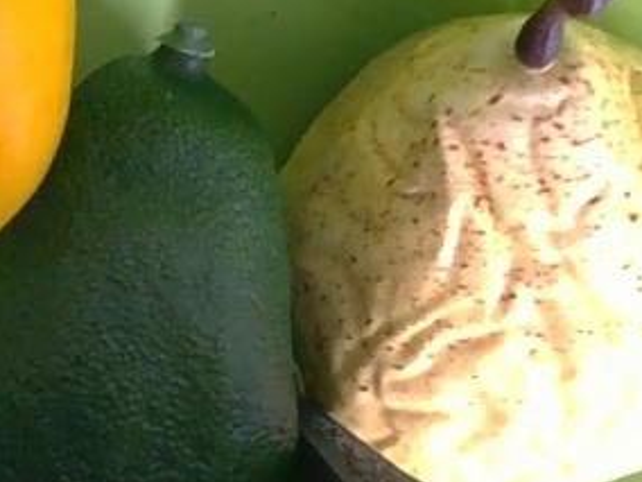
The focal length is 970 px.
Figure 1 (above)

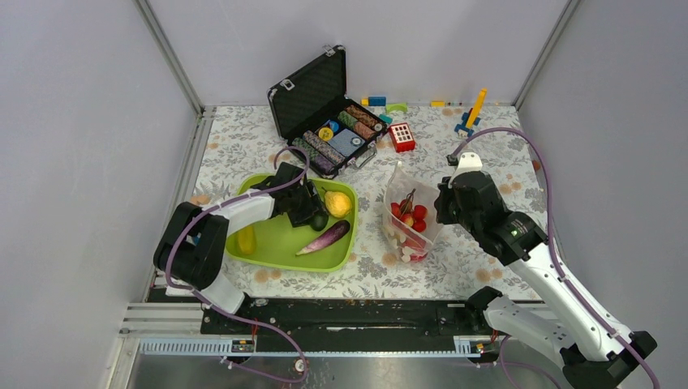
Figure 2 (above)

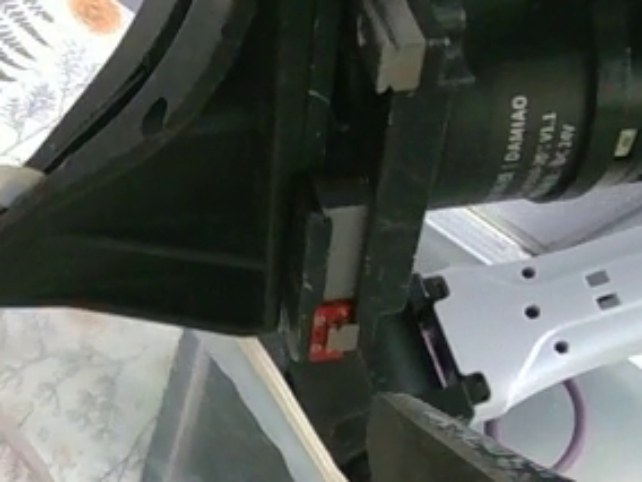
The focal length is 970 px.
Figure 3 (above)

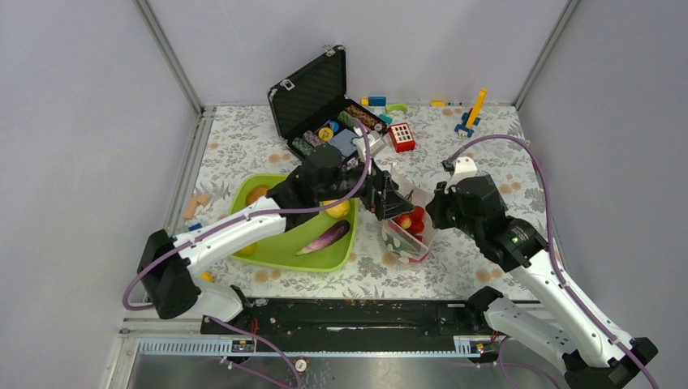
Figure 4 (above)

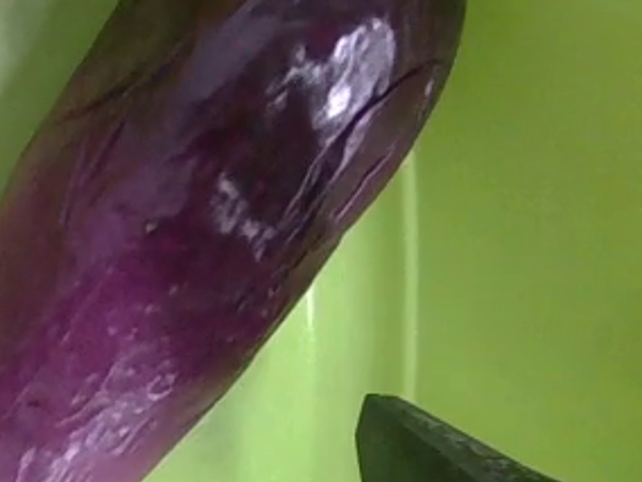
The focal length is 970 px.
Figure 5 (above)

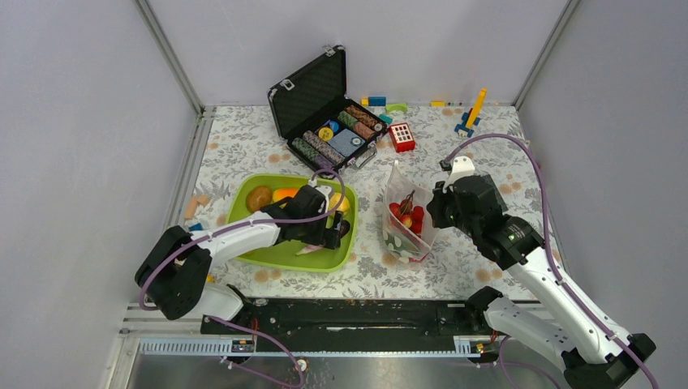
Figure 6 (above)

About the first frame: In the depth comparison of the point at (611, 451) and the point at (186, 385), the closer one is the point at (186, 385).
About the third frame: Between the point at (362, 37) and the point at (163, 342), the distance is 39.1 cm.
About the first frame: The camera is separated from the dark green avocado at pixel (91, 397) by 10.6 cm.
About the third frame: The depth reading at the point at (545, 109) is 19.5 cm.
